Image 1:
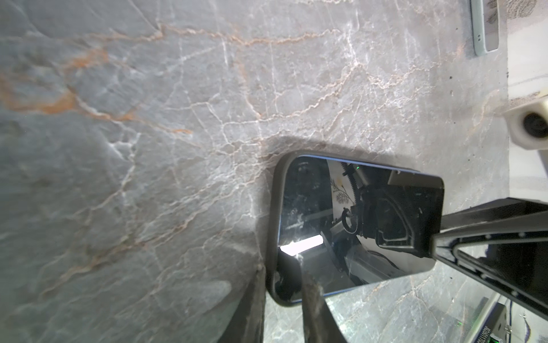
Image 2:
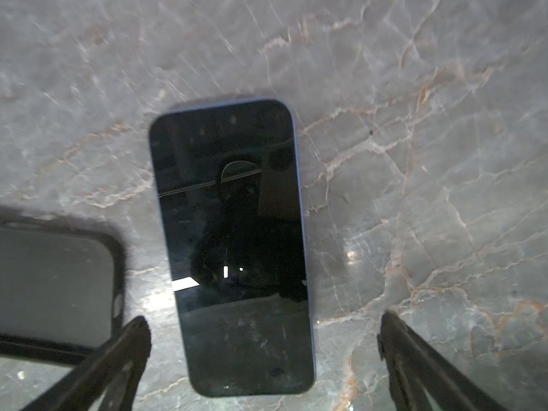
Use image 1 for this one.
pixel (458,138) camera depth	24cm
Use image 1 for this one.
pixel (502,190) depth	35cm
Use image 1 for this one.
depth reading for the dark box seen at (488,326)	29cm
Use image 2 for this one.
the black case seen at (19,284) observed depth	13cm
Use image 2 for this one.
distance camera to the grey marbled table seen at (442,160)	12cm
